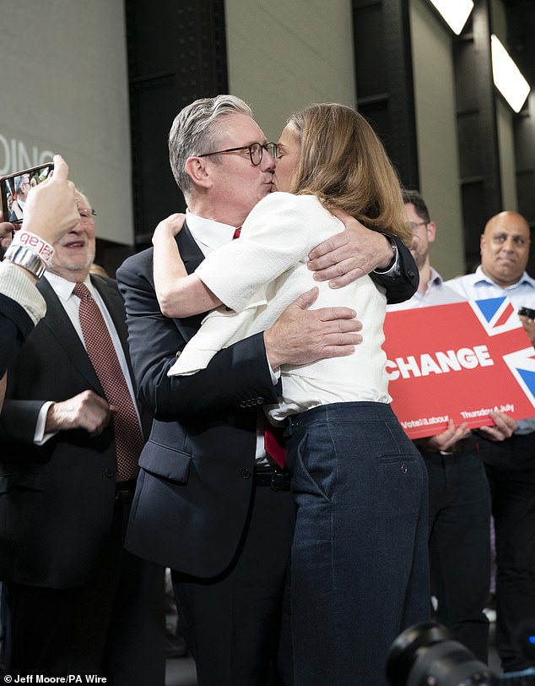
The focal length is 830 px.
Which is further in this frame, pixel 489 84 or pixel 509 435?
pixel 489 84

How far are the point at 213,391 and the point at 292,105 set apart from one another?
6.80 meters

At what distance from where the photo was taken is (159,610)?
2.74 meters

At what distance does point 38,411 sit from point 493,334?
166 cm

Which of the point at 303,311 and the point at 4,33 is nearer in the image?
the point at 303,311

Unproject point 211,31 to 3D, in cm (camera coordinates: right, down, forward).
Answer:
(-39, -217, 581)

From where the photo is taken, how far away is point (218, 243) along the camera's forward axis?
208 centimetres

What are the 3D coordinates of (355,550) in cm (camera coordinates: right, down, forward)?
(18, 42, 169)

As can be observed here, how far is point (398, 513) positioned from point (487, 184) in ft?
35.3

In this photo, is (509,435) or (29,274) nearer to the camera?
(29,274)

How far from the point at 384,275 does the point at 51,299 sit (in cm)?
119

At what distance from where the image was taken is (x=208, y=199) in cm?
215

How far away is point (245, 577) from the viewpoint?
192 centimetres

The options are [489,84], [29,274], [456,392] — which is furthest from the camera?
[489,84]

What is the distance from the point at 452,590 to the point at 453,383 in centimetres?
89

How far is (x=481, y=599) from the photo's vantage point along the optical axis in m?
3.33

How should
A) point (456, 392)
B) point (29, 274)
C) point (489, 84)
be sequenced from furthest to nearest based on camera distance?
1. point (489, 84)
2. point (456, 392)
3. point (29, 274)

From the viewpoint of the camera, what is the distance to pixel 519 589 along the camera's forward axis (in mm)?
3596

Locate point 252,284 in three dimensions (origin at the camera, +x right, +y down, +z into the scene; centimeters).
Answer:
(-3, -12, 174)

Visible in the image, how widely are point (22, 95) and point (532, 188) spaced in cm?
979

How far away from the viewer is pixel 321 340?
5.68 ft

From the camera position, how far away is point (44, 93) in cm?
628

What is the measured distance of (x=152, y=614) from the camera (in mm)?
2717
